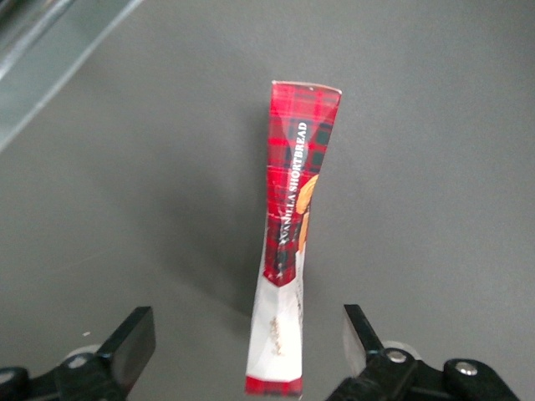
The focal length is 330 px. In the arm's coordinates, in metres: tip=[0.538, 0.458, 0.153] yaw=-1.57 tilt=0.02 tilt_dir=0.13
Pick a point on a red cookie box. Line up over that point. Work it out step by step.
Red cookie box: at (292, 193)
Going straight down, the gripper lands at: (256, 236)
Error right in the image ≈ 0.026 m
Error up in the image ≈ 0.054 m
Image right, in the arm's axes = (cos(yaw), sin(yaw)) = (cos(-1.57), sin(-1.57)) = (0.001, -1.000)
Image up, in the arm's axes = (-sin(yaw), cos(yaw)) = (1.000, 0.001)
Move = error right × image right + error up × image up = 0.026 × (0.001, -1.000) + 0.054 × (1.000, 0.001) = (0.054, -0.026) m
New position = tip + move = (0.538, 0.458) + (0.054, -0.026) = (0.592, 0.432) m
Length of the move = √(0.054² + (-0.026)²) = 0.060 m
Already lined up (within 0.02 m)? 0.060 ≥ 0.02, so no
